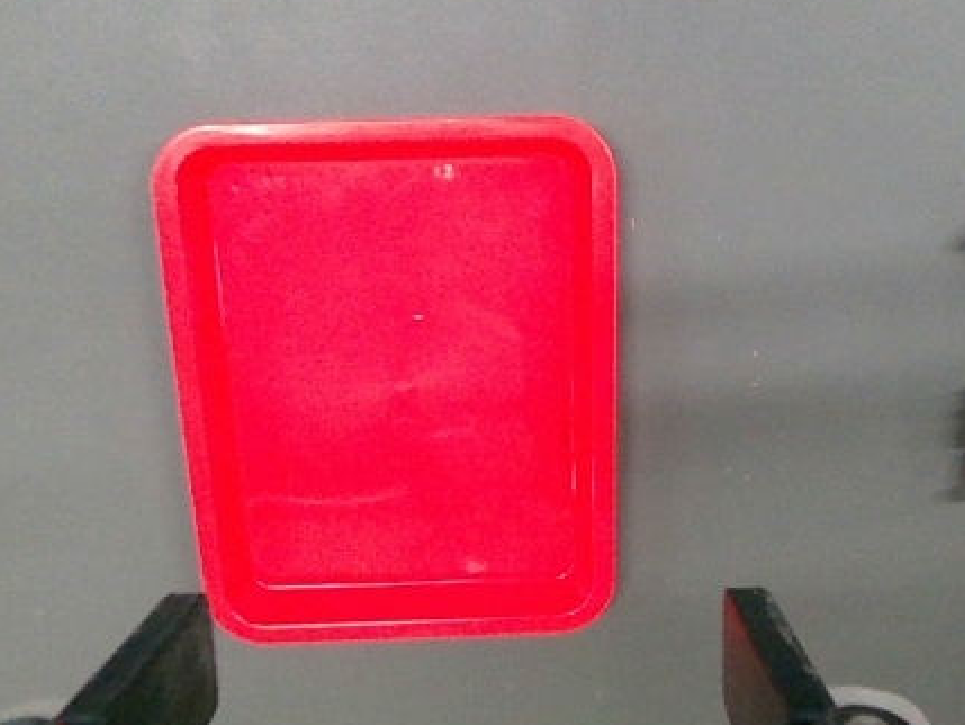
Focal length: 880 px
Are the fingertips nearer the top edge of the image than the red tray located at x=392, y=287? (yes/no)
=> no
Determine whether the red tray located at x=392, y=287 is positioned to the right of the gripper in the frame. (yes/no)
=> no
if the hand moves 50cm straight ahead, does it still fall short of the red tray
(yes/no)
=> no
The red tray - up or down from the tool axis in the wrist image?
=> up
